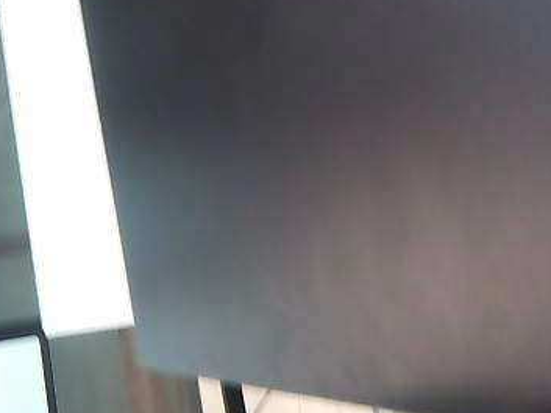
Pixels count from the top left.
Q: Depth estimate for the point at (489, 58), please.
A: From the lens, the point at (489, 58) is about 9.8 cm away.
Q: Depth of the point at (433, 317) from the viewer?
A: From the lens, the point at (433, 317) is about 11.3 cm away.
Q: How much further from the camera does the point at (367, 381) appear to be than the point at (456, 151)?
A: Compared with the point at (456, 151), the point at (367, 381) is farther from the lens by 2.7 cm.
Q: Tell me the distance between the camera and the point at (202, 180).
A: The distance between the lens and the point at (202, 180) is 20.9 cm.
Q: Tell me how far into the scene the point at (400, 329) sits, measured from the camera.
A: The z-distance from the camera to the point at (400, 329) is 12.2 cm.
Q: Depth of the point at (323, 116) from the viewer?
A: Measured from the camera, the point at (323, 116) is 14.2 cm away.
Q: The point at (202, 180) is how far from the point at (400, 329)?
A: The segment joining the point at (400, 329) and the point at (202, 180) has a length of 10.1 cm.
